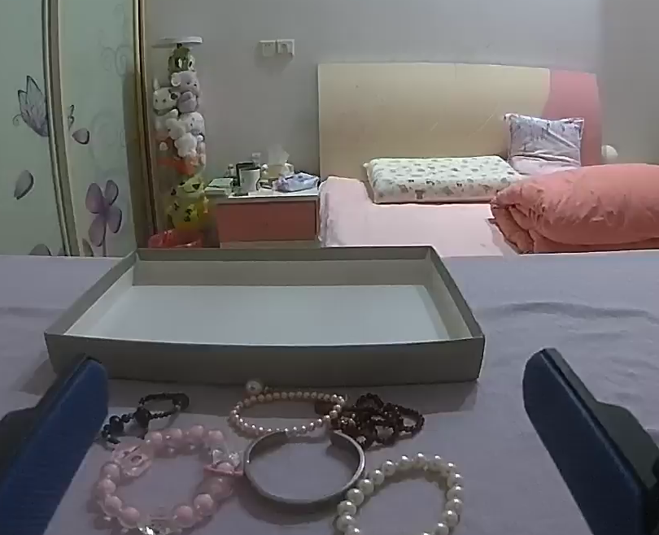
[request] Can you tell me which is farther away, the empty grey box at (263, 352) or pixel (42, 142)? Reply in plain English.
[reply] Pixel (42, 142) sits farther back.
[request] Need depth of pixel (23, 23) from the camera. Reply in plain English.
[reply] About 1.21 m.
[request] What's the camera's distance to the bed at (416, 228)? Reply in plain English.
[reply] 1.66 m or so.
